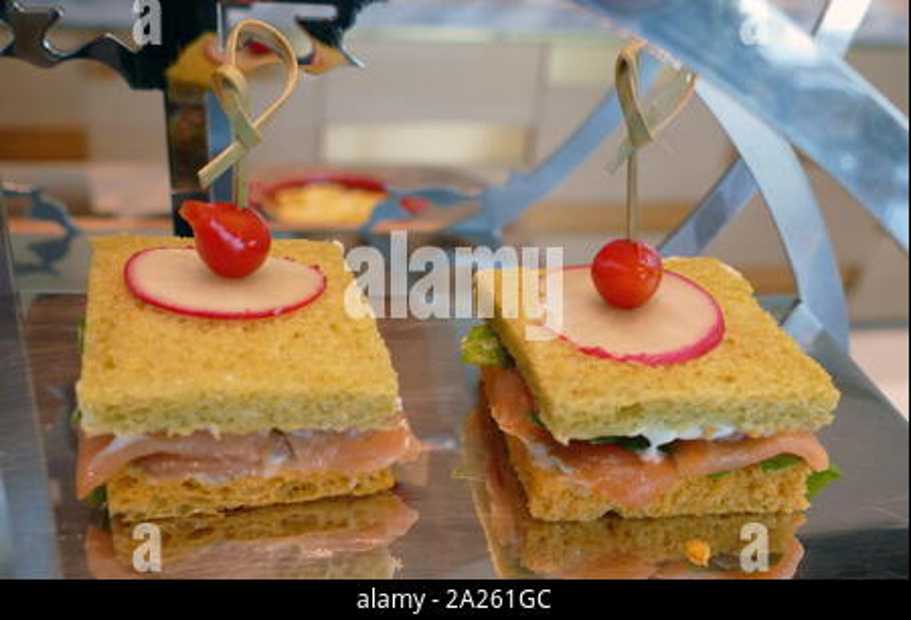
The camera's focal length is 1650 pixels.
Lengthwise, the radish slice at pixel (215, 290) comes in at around 4 centimeters.
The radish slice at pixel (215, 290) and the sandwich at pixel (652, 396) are 9 centimeters apart.
